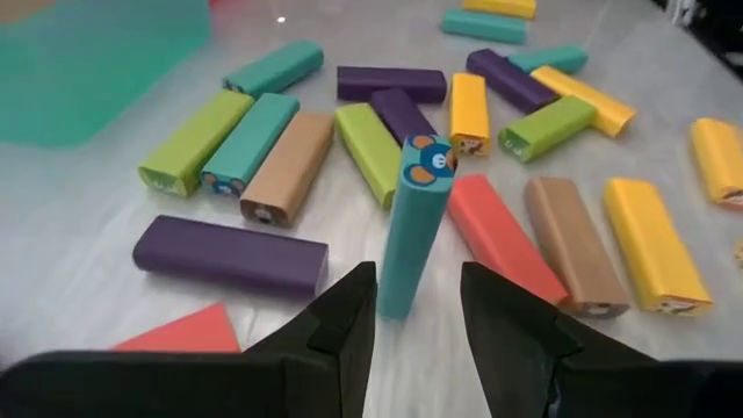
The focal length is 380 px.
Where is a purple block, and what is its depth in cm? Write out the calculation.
Position in the image: (232, 256)
Endpoints: (226, 285), (236, 228)
Size in pixels = sqrt((236 - 226)^2 + (285 - 228)^2) = 58 px
True size ≈ 2.5 cm
Depth = focal length * true size / size in pixels = 380 * 2.5 / 58 = 16.4 cm
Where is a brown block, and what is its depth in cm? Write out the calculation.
Position in the image: (285, 168)
Endpoints: (268, 154), (313, 181)
Size in pixels = sqrt((313 - 268)^2 + (181 - 154)^2) = 52 px
True size ≈ 2.6 cm
Depth = focal length * true size / size in pixels = 380 * 2.6 / 52 = 19.0 cm
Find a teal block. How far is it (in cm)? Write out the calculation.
Position in the image: (413, 232)
Endpoints: (390, 222), (437, 231)
Size in pixels = sqrt((437 - 390)^2 + (231 - 222)^2) = 48 px
True size ≈ 1.5 cm
Depth = focal length * true size / size in pixels = 380 * 1.5 / 48 = 11.9 cm
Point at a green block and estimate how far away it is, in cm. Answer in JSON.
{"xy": [186, 146], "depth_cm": 19.3}
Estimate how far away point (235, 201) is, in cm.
19.1
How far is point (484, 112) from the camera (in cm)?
23.9
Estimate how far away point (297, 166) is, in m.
0.19
